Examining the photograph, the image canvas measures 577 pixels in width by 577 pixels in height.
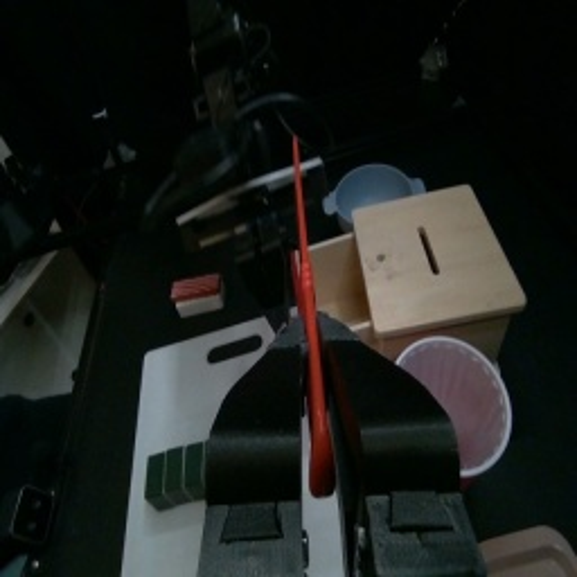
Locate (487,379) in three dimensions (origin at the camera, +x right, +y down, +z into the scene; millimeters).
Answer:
(176, 60, 312)

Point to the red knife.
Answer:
[305,249]

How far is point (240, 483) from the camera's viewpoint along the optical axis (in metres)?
0.070

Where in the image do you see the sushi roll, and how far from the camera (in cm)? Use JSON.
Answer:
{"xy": [167, 474], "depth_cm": 39.3}

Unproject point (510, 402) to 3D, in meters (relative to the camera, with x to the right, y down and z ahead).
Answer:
(0.255, 0.098, 0.406)

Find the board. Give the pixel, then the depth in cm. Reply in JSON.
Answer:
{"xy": [203, 373], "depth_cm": 48.5}

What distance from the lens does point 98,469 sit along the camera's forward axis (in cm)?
43.6

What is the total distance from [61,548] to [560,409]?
575 mm

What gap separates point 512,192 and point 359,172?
254mm

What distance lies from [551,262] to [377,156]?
32.2 cm

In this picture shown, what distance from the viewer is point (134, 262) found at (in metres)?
0.627

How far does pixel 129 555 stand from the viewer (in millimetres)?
378

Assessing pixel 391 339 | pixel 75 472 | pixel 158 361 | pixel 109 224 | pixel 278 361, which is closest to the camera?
pixel 278 361

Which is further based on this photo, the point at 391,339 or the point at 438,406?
the point at 391,339

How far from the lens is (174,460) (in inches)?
15.67

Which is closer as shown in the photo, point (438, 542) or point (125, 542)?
point (438, 542)

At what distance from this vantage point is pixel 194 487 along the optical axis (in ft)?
1.269

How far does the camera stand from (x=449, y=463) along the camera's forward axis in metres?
0.071

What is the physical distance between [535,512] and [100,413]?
52.2 centimetres

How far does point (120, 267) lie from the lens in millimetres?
625
